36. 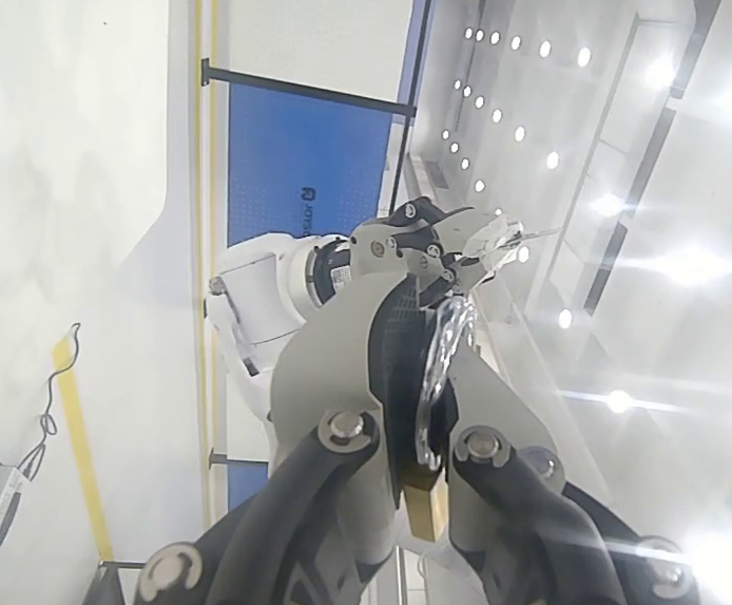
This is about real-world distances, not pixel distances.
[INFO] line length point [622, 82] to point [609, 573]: 19.2ft
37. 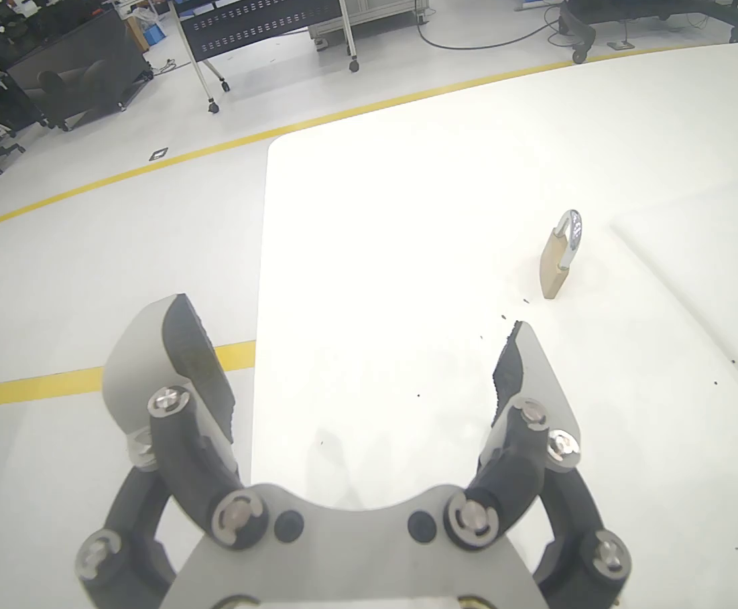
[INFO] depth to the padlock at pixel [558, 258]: 0.7ft
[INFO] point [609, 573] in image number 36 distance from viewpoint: 0.2ft
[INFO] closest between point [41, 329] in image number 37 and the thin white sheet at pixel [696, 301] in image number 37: the thin white sheet at pixel [696, 301] in image number 37
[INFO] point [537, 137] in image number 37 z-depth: 1.2ft
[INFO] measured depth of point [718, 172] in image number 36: 11.2ft
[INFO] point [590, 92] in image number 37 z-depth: 1.3ft
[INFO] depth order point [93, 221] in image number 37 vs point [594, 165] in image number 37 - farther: point [93, 221] in image number 37
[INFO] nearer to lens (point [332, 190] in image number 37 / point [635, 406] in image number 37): point [635, 406] in image number 37
